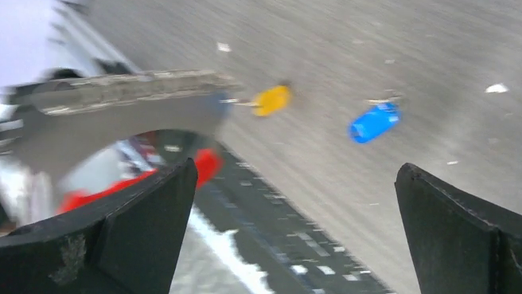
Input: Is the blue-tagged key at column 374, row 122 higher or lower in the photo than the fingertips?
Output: higher
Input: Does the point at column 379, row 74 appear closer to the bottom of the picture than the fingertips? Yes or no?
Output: no
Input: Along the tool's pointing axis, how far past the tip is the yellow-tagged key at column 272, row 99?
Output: 155 millimetres
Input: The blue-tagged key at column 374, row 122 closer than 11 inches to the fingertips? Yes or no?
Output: yes
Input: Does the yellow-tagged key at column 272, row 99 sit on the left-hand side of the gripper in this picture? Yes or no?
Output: yes
